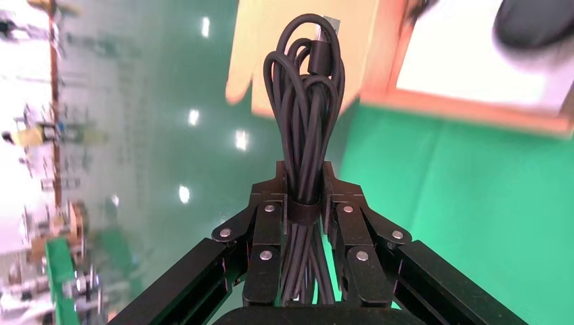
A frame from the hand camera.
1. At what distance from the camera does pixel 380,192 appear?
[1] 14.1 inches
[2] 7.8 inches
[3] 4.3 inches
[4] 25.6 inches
1
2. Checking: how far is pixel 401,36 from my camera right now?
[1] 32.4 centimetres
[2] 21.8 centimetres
1
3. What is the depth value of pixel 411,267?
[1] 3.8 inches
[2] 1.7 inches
1
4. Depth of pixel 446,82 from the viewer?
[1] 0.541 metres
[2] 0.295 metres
2
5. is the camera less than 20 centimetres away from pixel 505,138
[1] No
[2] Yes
1
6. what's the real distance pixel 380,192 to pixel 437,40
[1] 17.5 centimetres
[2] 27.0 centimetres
1
